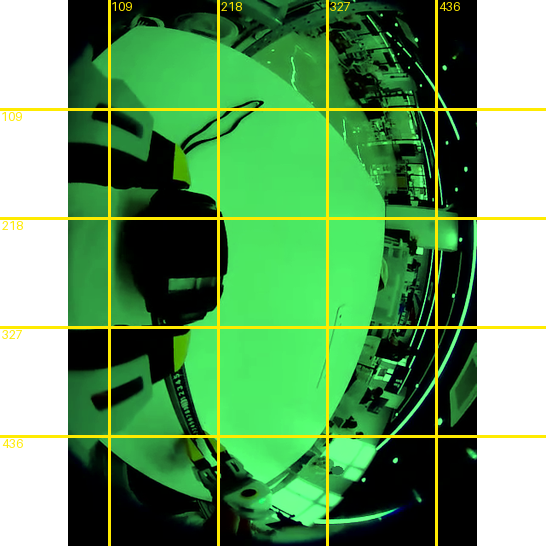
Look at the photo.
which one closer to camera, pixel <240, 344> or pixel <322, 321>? Pixel <240, 344>
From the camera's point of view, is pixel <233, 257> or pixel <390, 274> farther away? Pixel <390, 274>
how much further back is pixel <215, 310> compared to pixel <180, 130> 0.066m
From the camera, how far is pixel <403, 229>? 3.616m
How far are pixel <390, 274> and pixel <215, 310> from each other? 1.226m
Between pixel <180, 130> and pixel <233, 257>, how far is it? 0.149m
